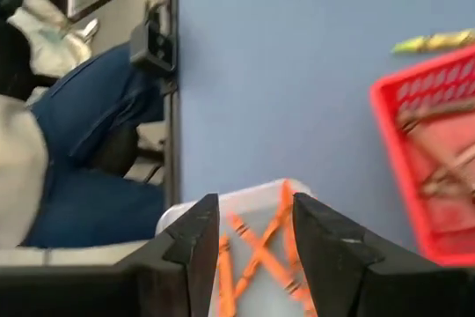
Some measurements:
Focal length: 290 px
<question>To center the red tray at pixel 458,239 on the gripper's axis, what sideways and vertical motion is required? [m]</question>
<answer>Right 0.139 m, down 0.060 m</answer>
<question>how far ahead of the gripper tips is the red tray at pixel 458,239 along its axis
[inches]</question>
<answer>Around 2.4 in</answer>
